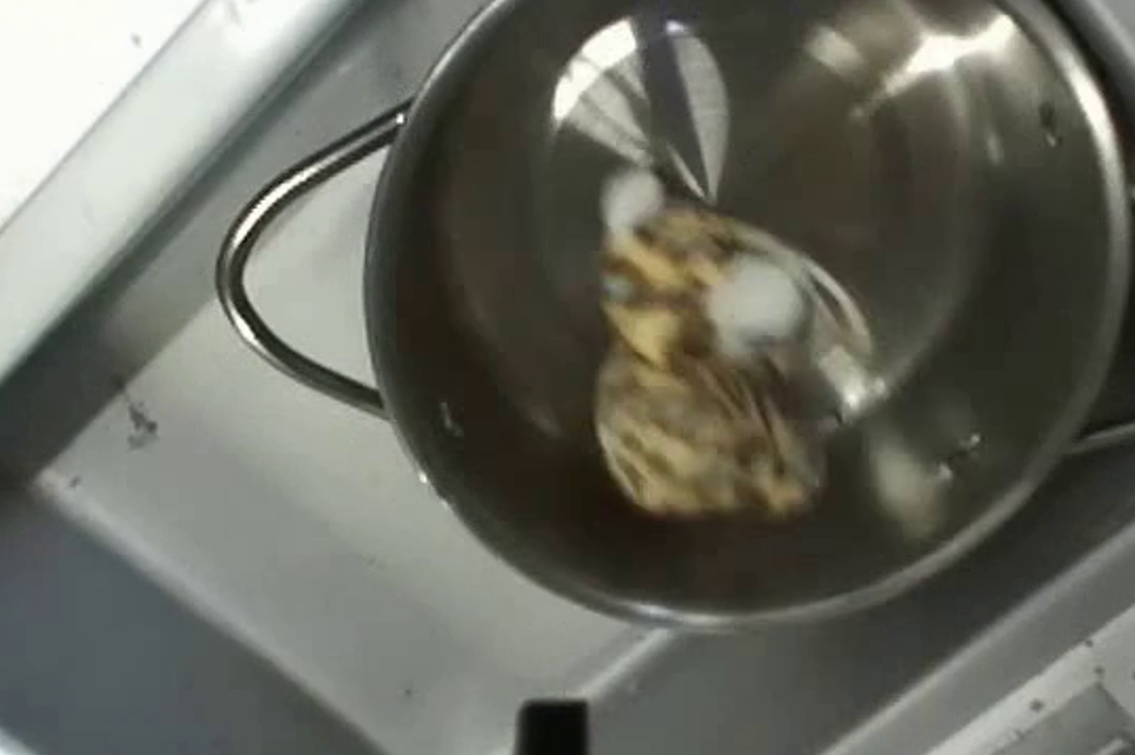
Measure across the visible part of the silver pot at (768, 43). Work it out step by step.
True size ≈ 12.1 cm
Opposite edges: (456, 509), (1041, 2)
Size in pixels = √((1041 − 456)² + (509 − 2)²) = 774 px
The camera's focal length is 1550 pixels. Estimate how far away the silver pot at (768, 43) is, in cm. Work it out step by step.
Distance from the camera = focal length × true size ÷ size in pixels = 1550 × 12.1 ÷ 774 = 24.2 cm
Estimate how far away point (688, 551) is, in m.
0.275
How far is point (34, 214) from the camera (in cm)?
22.9
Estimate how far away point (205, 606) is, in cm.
31.6
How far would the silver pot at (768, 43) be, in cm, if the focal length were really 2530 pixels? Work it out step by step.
Distance from the camera = focal length × true size ÷ size in pixels = 2530 × 12.1 ÷ 774 = 39.6 cm
